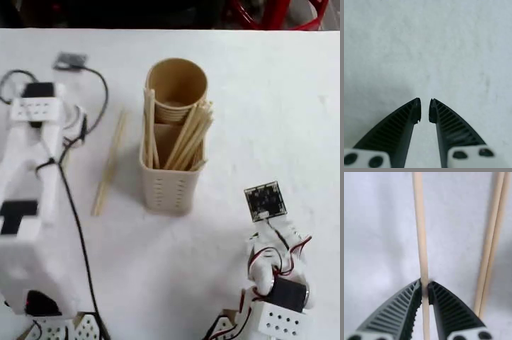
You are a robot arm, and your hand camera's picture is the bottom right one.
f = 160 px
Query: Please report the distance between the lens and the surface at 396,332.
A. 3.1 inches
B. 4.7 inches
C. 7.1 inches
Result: A. 3.1 inches
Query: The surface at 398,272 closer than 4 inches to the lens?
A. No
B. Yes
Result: A. No
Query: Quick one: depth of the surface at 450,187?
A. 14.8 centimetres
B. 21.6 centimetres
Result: A. 14.8 centimetres
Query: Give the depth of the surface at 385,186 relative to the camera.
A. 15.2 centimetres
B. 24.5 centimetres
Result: A. 15.2 centimetres
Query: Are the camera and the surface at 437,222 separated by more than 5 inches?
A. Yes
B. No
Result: A. Yes
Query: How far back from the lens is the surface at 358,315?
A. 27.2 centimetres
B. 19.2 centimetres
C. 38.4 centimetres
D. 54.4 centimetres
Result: B. 19.2 centimetres
